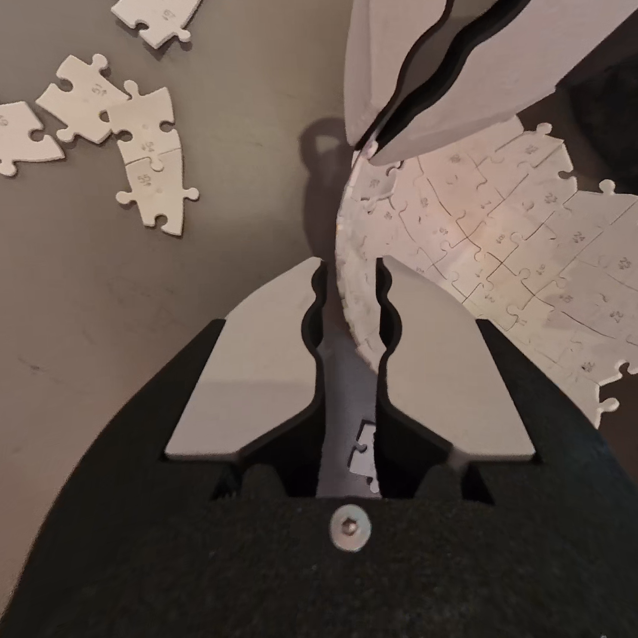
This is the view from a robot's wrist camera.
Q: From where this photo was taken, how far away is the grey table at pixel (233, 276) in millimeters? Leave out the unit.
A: 180
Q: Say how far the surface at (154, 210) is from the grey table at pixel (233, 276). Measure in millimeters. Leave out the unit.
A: 46
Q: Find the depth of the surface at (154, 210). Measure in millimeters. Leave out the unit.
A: 168
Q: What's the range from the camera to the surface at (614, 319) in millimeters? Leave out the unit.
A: 141
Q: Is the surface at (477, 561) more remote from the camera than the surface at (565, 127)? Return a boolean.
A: False
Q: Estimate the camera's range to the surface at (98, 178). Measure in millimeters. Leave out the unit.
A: 165
